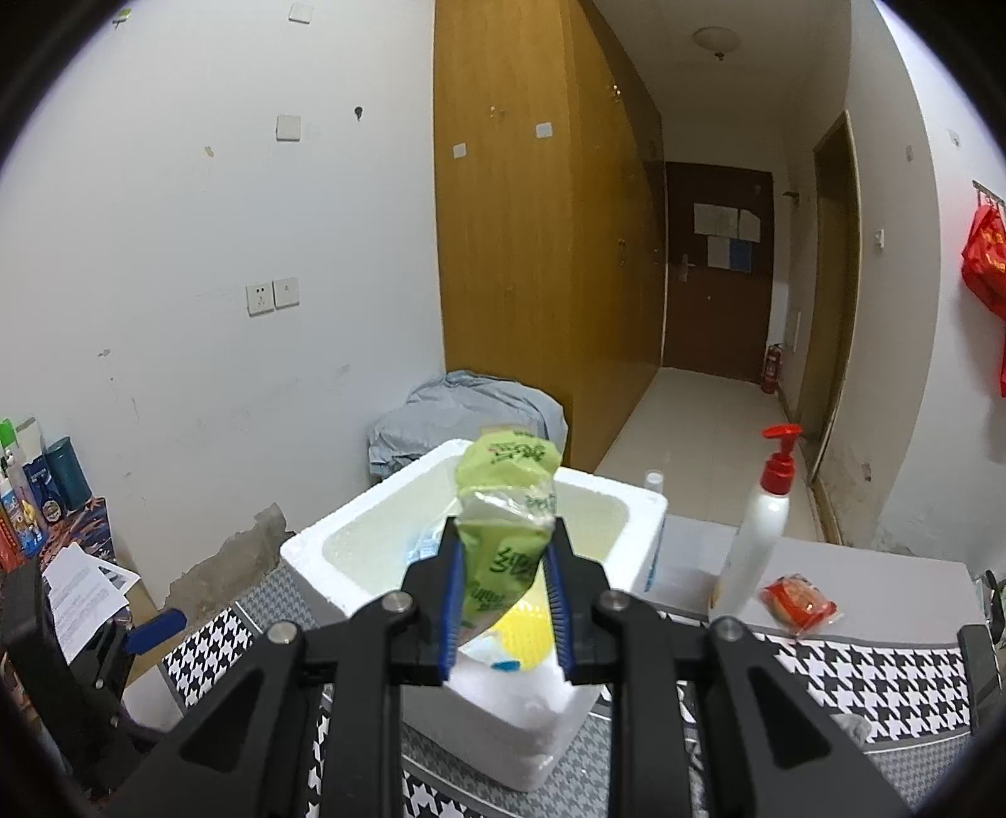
### Find the distance between the green tissue packet @ column 504, row 523 and the white foam box @ column 508, row 725.
8.4 cm

### What gripper opening do I need for the green tissue packet?
2.7 cm

### How long is the green tissue packet?
6.0 cm

### farther from camera: the red snack wrapper or the white foam box?
The red snack wrapper

